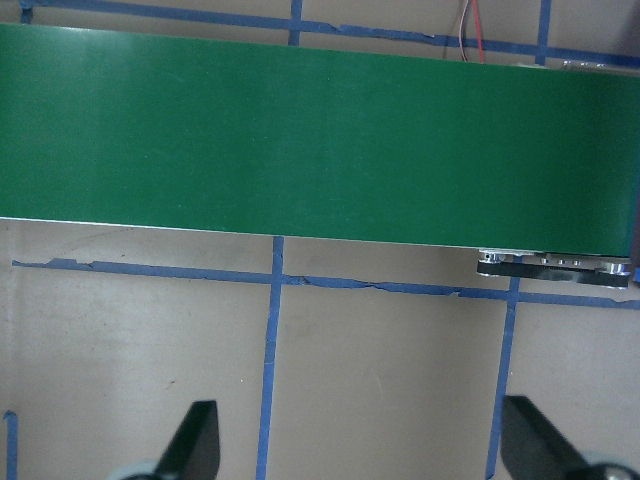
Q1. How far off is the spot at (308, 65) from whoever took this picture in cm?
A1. 36.5cm.

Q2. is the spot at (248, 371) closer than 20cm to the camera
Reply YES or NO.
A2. NO.

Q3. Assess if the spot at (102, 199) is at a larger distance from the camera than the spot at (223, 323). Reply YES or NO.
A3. NO.

